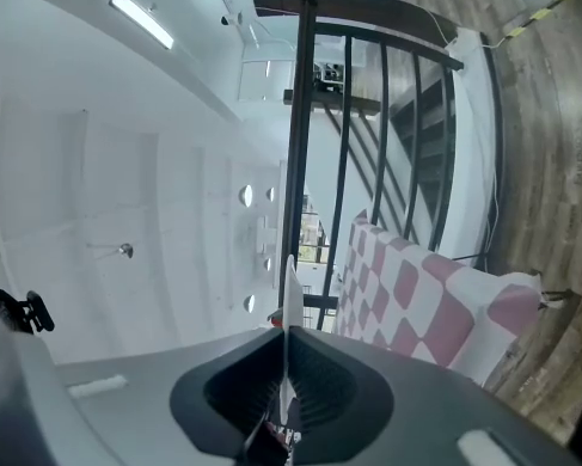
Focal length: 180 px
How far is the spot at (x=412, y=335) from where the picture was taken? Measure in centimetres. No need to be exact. Approximately 26 cm.
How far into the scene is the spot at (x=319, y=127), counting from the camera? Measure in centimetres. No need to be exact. Approximately 217 cm.
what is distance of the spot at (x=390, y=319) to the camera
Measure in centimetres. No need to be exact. Approximately 34 cm.
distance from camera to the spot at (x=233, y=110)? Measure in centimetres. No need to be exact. Approximately 275 cm.
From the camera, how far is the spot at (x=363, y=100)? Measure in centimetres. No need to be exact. Approximately 192 cm.
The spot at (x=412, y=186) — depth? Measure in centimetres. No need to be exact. Approximately 80 cm.
